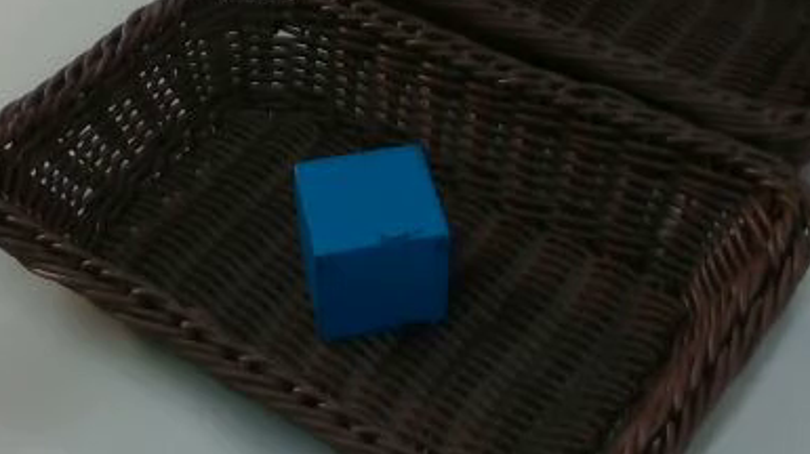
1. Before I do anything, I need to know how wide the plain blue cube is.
0.051 m
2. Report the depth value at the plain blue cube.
0.463 m
